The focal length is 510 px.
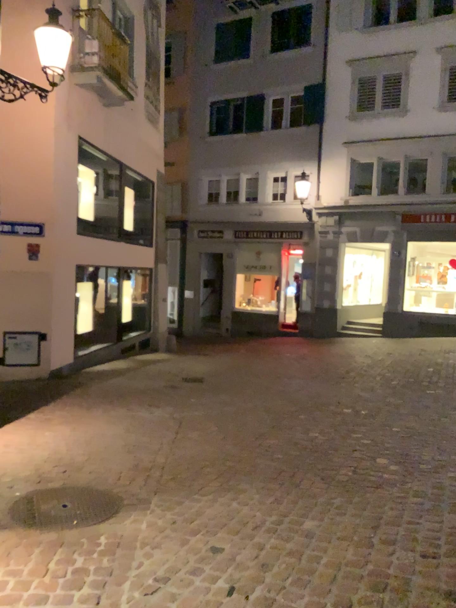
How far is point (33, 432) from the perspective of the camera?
15.6 ft

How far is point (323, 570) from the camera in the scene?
2357 mm

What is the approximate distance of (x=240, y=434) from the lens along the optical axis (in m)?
4.79

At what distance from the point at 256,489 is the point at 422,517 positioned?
1.06m

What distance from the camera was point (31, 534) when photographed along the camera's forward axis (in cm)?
279

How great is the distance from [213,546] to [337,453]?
5.60ft

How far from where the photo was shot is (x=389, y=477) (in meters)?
3.46

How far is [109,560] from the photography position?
2.54 meters

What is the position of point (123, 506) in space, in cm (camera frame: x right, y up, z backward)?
(-65, -131, -320)

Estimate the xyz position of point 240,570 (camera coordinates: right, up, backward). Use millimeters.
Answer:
(61, -1295, -2414)

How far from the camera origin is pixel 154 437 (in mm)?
4766

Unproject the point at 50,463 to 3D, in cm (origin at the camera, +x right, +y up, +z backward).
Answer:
(-138, -129, -396)

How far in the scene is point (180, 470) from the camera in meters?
3.85

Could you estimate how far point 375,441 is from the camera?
4.29 m
